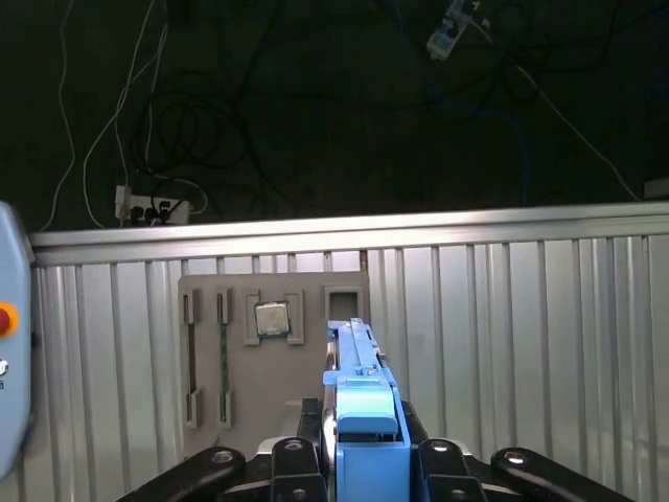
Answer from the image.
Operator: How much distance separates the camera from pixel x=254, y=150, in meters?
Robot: I'd estimate 1.292 m.
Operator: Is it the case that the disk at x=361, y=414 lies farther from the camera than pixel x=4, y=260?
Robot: nope
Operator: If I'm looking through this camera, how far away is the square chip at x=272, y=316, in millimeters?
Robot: Around 442 mm.
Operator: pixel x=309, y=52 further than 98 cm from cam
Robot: yep
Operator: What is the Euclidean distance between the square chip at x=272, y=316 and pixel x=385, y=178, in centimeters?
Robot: Estimated: 93.7 cm.
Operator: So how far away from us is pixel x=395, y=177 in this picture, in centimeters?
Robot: The depth is 129.9 cm.
